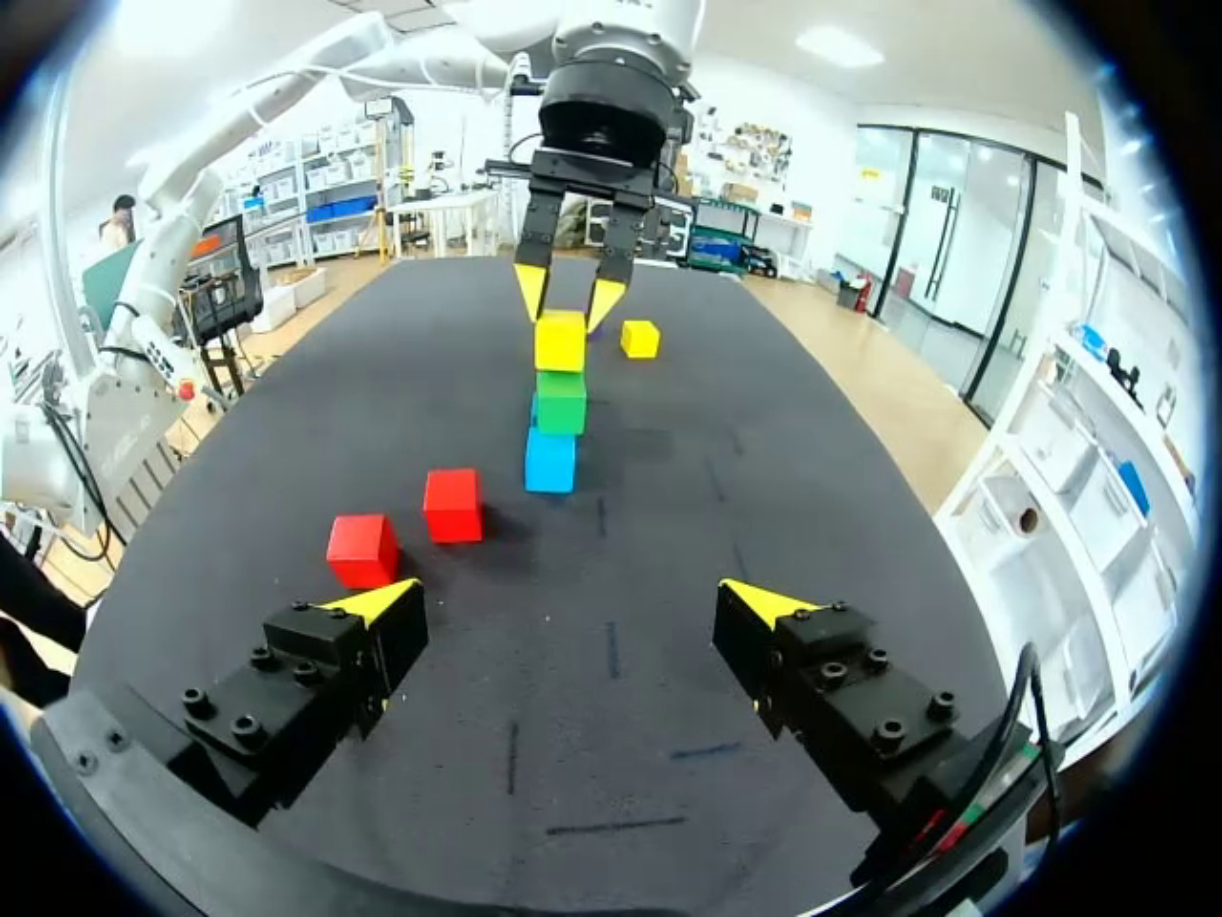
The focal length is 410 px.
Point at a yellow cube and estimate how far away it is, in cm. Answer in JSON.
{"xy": [558, 329], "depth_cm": 23.8}
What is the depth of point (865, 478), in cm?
29.0
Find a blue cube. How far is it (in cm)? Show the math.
Location: (548, 453)
Opposite edges: (550, 434), (550, 491)
Apparent span = 491 - 434 = 57 px
Physical span ≈ 3.6 cm
Depth = focal length * physical span / apparent span = 410 * 3.6 / 57 = 25.9 cm
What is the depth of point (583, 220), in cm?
358.9
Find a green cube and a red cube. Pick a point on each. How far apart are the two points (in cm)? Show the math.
Green cube: at (558, 390), depth ≈ 24.5 cm
Red cube: at (451, 491), depth ≈ 21.3 cm
Gap in the image plane ≈ 8.2 cm
Depth gap = 24.5 - 21.3 = 3.2 cm
Distance = sqrt(gap in the image plane^2 + depth gap^2) = sqrt(8.2^2 + 3.2^2) = 8.8 cm
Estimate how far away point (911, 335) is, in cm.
296.4
